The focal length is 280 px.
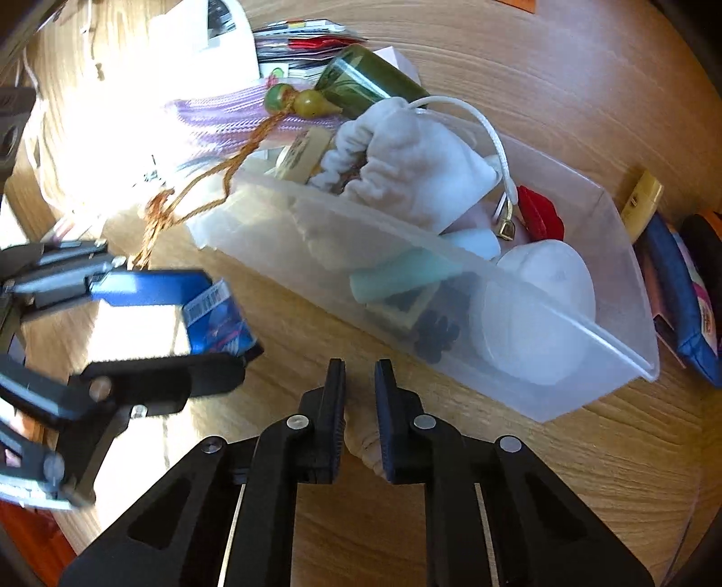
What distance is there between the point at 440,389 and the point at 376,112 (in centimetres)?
12.1

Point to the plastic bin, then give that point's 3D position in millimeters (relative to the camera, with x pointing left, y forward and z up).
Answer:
(531, 396), at (-78, 102, -44)

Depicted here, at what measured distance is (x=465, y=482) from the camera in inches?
2.07

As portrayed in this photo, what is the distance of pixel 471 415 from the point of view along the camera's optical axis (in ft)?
0.376

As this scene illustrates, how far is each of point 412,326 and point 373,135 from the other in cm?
7.7

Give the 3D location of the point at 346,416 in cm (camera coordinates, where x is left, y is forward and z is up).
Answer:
(0.5, 11.4, -5.1)

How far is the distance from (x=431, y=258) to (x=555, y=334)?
0.152ft

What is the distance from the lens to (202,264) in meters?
0.166

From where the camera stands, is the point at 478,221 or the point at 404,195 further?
the point at 478,221

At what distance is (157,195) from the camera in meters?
0.095

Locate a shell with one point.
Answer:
[366,444]

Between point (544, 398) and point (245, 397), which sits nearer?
point (544, 398)

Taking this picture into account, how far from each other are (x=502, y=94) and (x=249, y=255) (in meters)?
0.293

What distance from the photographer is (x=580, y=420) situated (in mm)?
107

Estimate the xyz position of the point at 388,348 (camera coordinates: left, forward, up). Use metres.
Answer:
(-0.015, 0.135, -0.024)

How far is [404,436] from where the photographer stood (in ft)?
0.239

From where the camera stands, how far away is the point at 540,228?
116 mm

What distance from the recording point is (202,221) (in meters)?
0.154

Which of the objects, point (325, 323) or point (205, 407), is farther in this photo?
point (325, 323)
